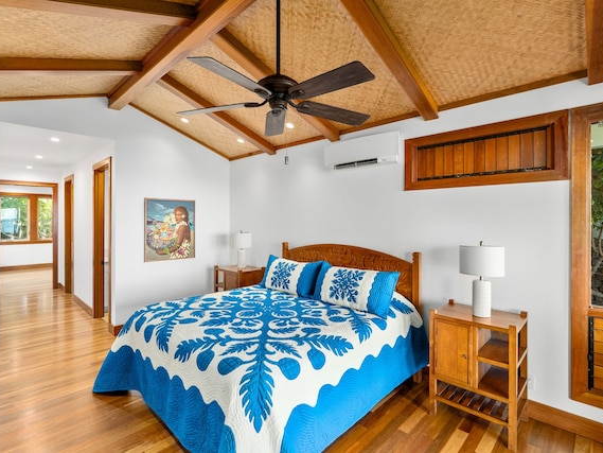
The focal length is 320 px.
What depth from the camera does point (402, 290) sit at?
3308 mm

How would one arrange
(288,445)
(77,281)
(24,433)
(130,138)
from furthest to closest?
(77,281), (130,138), (24,433), (288,445)

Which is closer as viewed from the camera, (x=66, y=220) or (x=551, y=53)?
(x=551, y=53)

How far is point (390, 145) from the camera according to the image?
3.34 m

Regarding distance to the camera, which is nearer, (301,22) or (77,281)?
(301,22)

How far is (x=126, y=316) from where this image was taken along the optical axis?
426cm

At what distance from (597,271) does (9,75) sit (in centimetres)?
506

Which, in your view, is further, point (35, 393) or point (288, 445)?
point (35, 393)

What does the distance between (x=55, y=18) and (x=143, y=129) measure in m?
2.29

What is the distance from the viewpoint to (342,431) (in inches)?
80.7

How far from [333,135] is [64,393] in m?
3.72

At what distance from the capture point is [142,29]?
2.56 meters

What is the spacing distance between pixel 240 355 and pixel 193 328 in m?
0.62

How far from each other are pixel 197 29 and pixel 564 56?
264 centimetres

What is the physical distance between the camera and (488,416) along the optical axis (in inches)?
90.7

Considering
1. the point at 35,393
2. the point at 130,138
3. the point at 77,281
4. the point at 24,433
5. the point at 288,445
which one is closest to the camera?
the point at 288,445

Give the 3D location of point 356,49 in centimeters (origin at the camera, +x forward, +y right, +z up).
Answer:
(251, 43, 140)

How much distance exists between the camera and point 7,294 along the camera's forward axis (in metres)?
6.03

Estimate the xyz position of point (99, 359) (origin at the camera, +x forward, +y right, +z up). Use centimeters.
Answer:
(343, -223, -146)

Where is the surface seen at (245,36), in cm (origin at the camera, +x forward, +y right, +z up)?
(260, -47, 157)

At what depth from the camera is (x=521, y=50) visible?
2252 millimetres

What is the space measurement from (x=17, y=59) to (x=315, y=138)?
300 cm

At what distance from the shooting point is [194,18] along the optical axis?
2348mm
